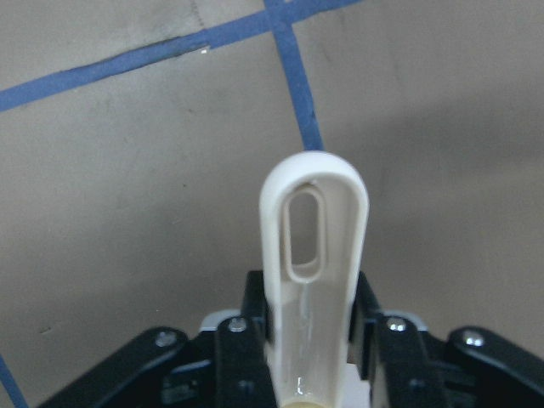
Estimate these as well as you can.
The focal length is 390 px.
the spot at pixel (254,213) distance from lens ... 219 millimetres
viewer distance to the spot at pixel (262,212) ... 121 millimetres
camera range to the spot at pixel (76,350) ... 247 millimetres
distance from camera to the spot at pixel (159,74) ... 207 millimetres
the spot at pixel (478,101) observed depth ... 198 millimetres
